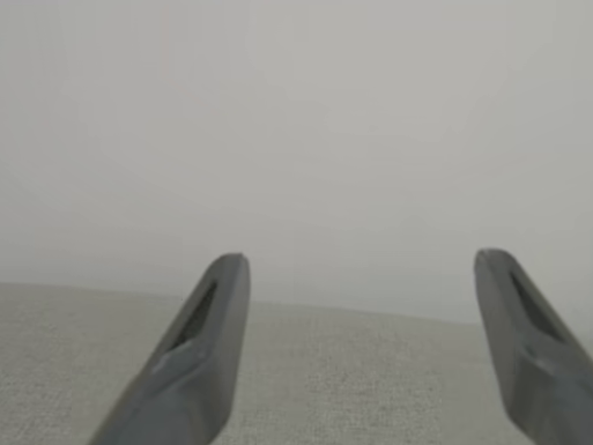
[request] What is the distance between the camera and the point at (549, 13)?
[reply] 479mm
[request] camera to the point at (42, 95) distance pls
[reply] 532mm
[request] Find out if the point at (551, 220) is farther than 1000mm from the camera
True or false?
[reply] false
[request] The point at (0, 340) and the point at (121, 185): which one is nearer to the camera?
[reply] the point at (0, 340)
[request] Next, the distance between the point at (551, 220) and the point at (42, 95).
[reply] 514mm
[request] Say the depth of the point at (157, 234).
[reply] 586mm
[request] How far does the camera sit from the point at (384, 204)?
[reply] 568mm
